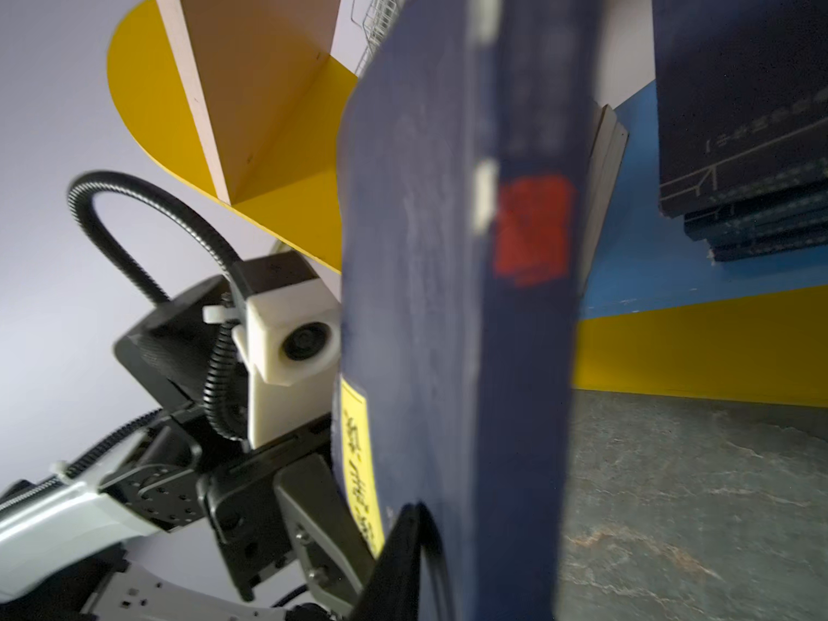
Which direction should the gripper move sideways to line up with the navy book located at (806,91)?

right

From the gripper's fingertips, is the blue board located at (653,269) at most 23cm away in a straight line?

yep

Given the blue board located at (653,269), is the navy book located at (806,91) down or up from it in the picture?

up

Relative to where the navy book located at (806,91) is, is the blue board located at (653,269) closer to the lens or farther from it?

farther

